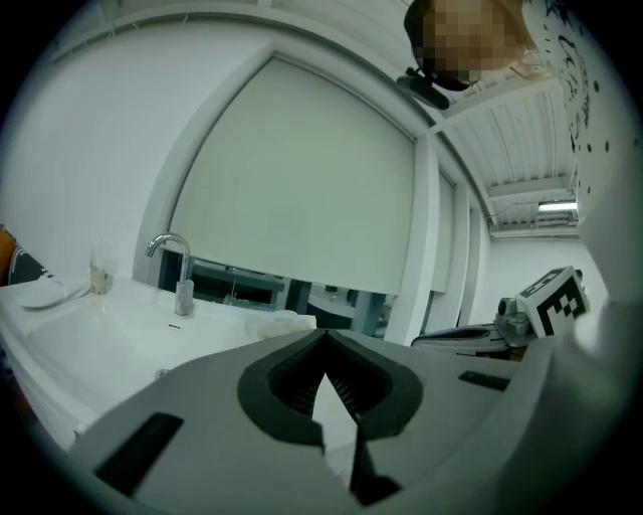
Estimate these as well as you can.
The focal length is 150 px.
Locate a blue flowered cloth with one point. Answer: I'd need a view that shows the blue flowered cloth, and this one doesn't.
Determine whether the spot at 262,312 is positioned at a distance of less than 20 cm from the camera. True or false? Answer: false
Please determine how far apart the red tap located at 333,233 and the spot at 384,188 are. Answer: I can't see the red tap here.
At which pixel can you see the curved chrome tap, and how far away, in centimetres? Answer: 185,293, 35.0 cm
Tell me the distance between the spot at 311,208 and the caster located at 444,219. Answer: This image doesn't seem to have a caster in it.
